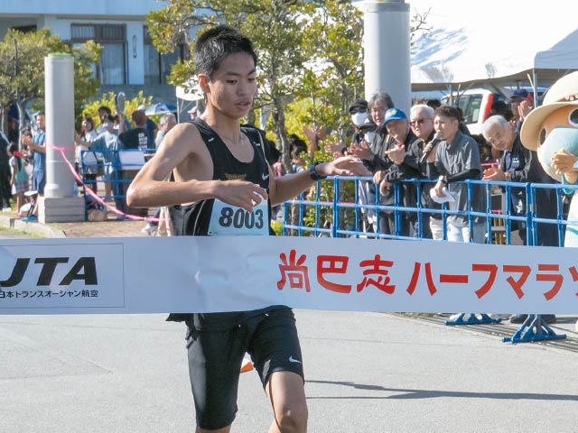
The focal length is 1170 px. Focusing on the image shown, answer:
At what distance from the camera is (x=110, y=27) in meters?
53.1

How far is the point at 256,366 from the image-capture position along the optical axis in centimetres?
452

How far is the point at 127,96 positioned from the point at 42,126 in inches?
1240

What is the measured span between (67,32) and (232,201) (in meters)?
48.9

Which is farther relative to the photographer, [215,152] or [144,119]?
[144,119]

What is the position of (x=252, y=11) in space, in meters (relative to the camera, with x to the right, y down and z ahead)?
(-0.53, -2.97, 16.87)

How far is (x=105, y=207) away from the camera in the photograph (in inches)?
792

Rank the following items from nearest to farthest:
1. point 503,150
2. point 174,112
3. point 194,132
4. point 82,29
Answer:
1. point 194,132
2. point 503,150
3. point 174,112
4. point 82,29

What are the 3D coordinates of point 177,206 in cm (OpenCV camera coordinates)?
(-47, -4, 491)

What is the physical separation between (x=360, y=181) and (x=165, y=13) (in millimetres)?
7478

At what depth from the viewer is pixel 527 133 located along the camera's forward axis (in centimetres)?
982

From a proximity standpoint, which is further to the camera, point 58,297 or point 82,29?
point 82,29

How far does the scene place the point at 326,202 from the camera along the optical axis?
1174 cm

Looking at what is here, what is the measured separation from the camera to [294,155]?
54.7 ft

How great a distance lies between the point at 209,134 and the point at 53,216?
1510 cm

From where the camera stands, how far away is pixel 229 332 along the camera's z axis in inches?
183

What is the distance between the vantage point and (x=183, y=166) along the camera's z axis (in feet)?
15.5

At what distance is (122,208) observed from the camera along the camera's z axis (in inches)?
804

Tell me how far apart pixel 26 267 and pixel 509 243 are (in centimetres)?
495

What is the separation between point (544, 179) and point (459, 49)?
10014 millimetres

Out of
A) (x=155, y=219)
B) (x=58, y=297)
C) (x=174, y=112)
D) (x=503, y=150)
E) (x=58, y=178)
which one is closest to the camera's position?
(x=58, y=297)

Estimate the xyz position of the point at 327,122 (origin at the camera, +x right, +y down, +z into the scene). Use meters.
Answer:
(0.50, -1.24, 15.35)

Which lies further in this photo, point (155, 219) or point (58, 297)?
point (155, 219)
